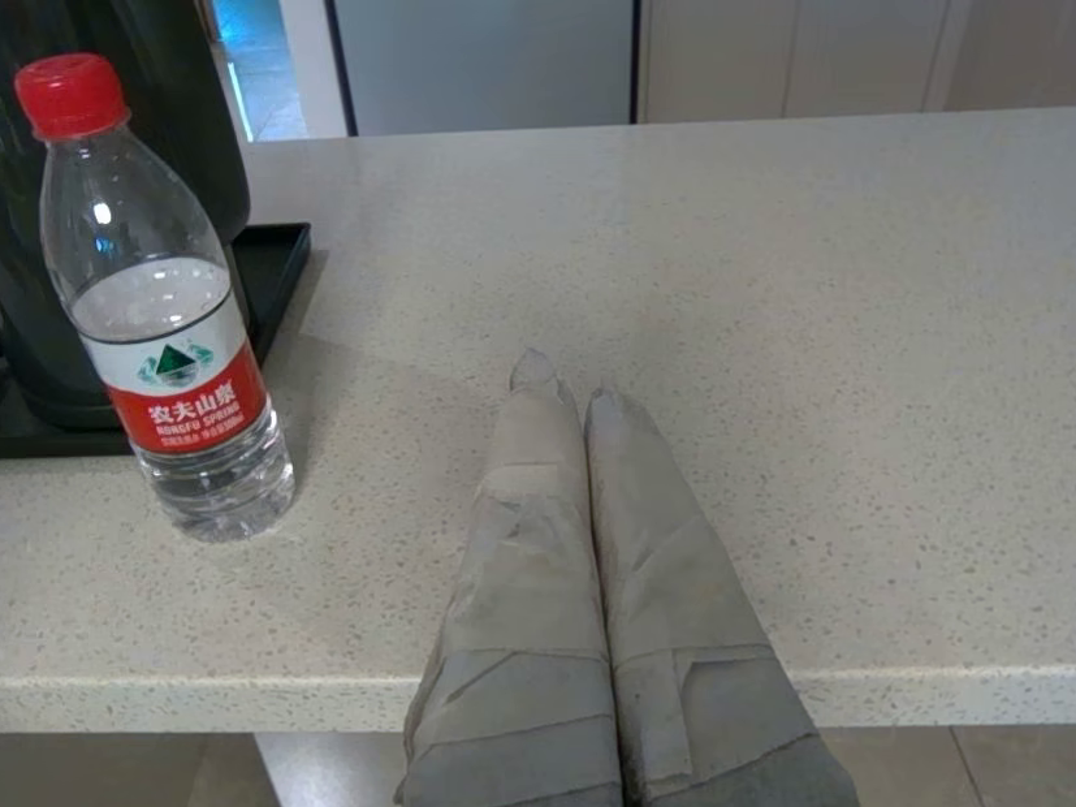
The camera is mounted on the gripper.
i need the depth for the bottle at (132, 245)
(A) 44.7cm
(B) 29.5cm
(B)
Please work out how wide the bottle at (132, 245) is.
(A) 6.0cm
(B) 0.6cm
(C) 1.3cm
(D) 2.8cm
(A)
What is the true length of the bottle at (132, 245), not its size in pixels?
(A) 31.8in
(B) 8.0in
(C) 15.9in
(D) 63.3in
(B)
